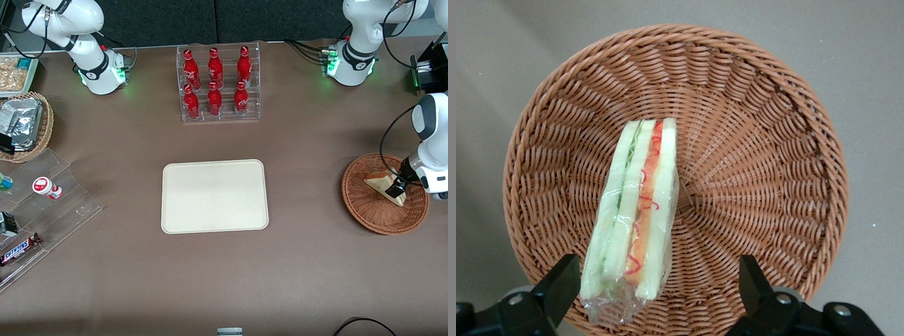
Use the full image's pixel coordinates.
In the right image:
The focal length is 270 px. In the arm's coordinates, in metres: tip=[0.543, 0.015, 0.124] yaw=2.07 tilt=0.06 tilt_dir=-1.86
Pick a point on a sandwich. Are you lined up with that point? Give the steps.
Sandwich: at (637, 210)
Going straight down, the gripper lands at: (664, 247)
Gap right in the picture ≈ -0.020 m
Gap up in the picture ≈ 0.022 m
Picture right, in the arm's axes = (cos(yaw), sin(yaw)) = (cos(2.07), sin(2.07)) = (-0.479, 0.878)
Picture up, in the arm's axes = (-sin(yaw), cos(yaw)) = (-0.878, -0.479)
Move = gap right × picture right + gap up × picture up = -0.020 × (-0.479, 0.878) + 0.022 × (-0.878, -0.479) = (-0.010, -0.028) m
New position = tip + move = (0.543, 0.015) + (-0.010, -0.028) = (0.533, -0.013) m
Distance to move = √((-0.010)² + (-0.028)²) = 0.030 m
Lined up (within 0.02 m)? 0.030 ≥ 0.02, so no
